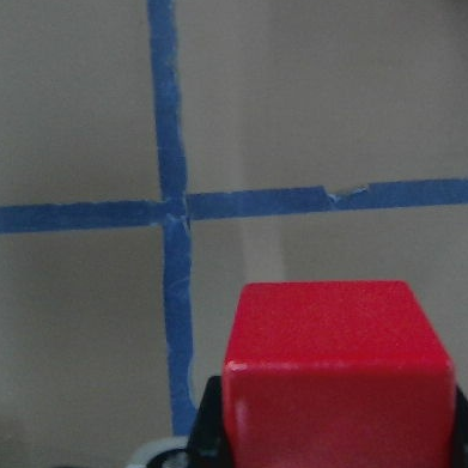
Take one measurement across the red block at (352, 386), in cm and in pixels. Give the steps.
Physical span ≈ 5.3 cm
Endpoints: (224, 386), (454, 386)
Span in pixels = 454 − 224 = 230 px
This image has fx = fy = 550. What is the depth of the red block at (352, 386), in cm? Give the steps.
Depth = focal length × physical span ÷ span in pixels = 550 × 5.3 ÷ 230 = 12.7 cm
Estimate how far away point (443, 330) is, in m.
0.217
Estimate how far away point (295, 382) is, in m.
0.127
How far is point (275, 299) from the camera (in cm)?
15.9
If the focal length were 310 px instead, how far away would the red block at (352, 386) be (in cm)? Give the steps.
Depth = focal length × physical span ÷ span in pixels = 310 × 5.3 ÷ 230 = 7.1 cm
